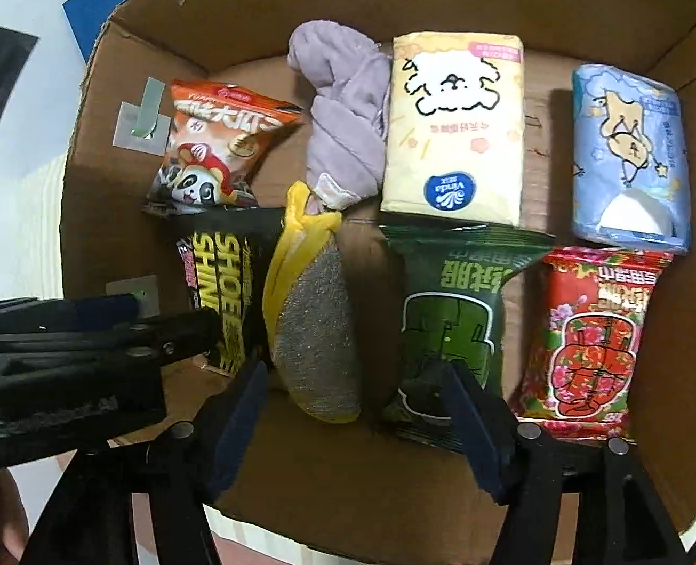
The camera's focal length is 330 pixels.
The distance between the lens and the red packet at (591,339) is 119 millimetres.
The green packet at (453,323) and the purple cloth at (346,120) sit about 101 millimetres from each other.
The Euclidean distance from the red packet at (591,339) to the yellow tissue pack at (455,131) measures 112 millimetres.
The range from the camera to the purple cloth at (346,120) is 137 millimetres.
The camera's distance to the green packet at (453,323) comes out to 125 millimetres.
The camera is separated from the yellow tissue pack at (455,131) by 118 millimetres.
